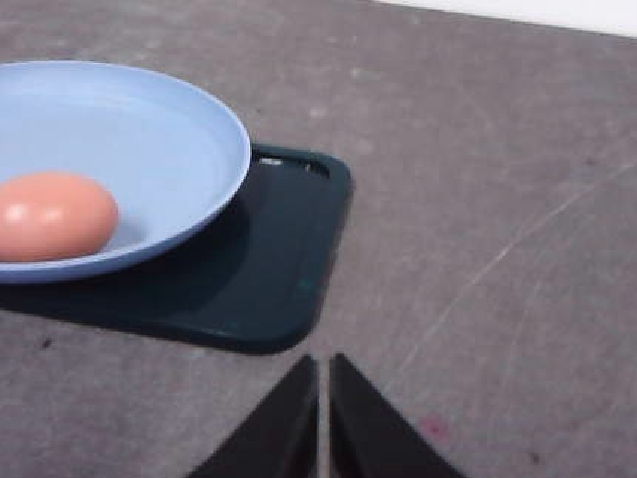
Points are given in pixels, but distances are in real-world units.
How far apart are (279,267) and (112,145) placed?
139mm

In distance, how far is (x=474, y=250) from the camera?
1.183ft

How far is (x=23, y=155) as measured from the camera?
1.242 ft

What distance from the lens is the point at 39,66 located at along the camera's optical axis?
0.413 meters

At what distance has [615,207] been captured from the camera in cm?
40.8

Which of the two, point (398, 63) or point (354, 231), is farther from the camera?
point (398, 63)

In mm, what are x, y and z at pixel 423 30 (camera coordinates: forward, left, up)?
(640, -101, 201)

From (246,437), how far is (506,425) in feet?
0.661

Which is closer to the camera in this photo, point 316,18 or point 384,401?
point 384,401

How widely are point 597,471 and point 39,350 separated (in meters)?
0.223

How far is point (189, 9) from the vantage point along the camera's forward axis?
24.65 inches

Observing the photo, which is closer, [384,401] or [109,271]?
[384,401]

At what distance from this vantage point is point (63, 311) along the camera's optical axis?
0.954 feet

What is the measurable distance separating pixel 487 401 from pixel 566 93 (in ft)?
1.159

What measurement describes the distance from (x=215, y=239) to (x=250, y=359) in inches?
3.15

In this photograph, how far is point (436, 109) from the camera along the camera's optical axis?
1.638 feet

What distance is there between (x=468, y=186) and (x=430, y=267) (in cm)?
8.9

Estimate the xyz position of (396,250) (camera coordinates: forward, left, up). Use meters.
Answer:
(0.354, -0.041, -0.006)

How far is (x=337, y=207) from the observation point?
0.369 m

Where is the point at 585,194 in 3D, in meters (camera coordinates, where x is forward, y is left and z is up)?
(0.418, -0.166, 0.028)

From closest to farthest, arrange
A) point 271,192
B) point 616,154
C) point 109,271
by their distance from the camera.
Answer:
1. point 109,271
2. point 271,192
3. point 616,154

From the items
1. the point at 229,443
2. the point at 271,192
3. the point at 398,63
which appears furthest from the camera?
the point at 398,63

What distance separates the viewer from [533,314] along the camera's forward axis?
0.323 metres
